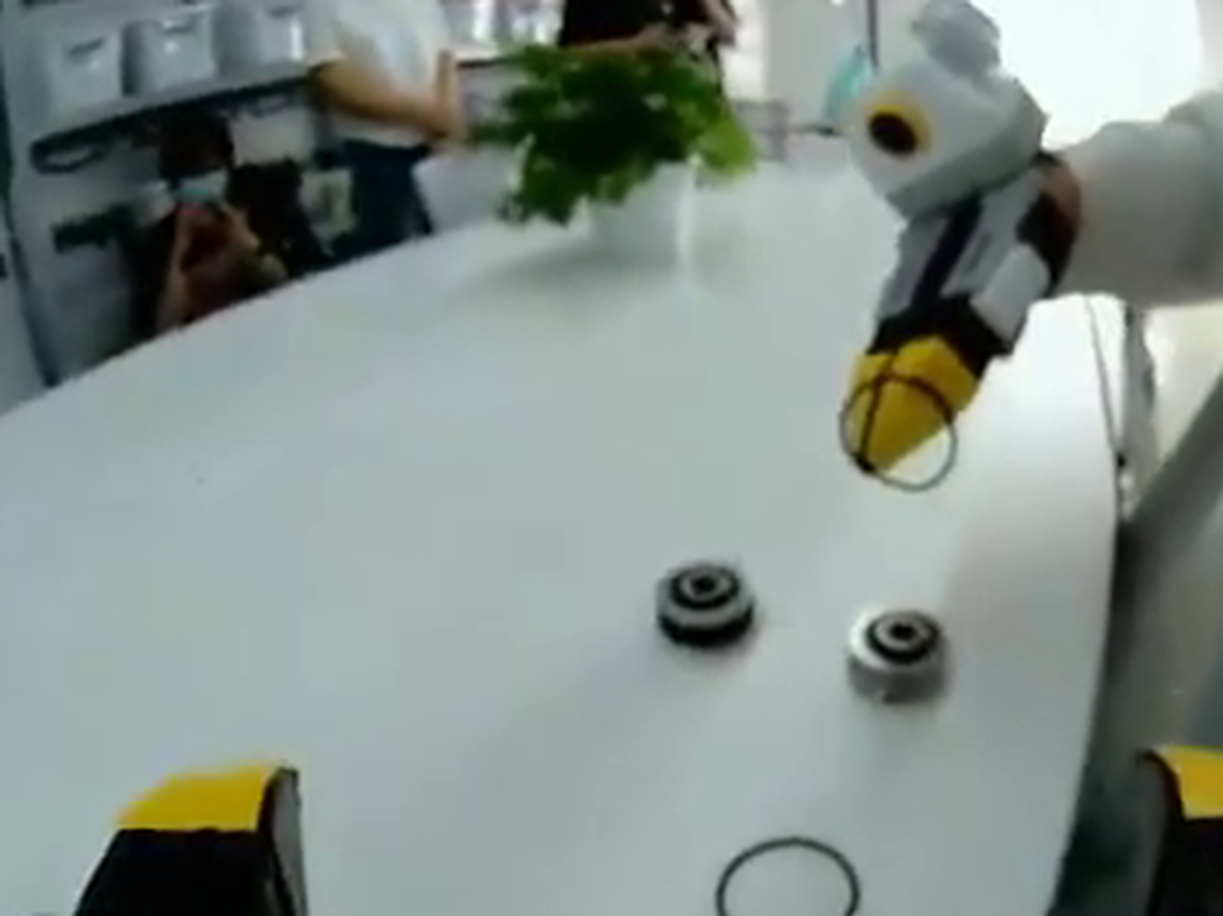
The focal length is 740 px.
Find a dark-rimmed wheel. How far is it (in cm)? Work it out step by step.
Pixel: (709, 604)
Endpoints: (656, 604), (754, 604)
Size in pixels = 754 - 656 = 98 px
Real size ~ 4.1 cm
Distance from the camera = focal length * real size / size in pixels = 740 * 4.1 / 98 = 31.0 cm
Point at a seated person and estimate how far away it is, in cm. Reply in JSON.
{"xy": [210, 217], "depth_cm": 139.7}
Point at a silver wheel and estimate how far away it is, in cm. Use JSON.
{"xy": [893, 653], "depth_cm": 26.8}
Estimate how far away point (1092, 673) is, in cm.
26.6
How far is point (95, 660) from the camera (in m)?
0.288
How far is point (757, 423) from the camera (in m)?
0.498
